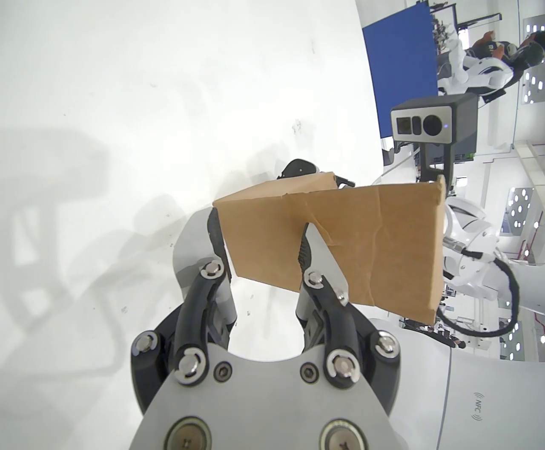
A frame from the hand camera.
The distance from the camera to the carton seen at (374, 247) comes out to 111 millimetres.
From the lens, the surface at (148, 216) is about 142 millimetres away.
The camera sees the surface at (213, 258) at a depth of 94 millimetres.
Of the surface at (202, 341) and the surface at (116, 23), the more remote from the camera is the surface at (116, 23).
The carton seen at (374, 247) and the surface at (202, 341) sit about 96 millimetres from each other.
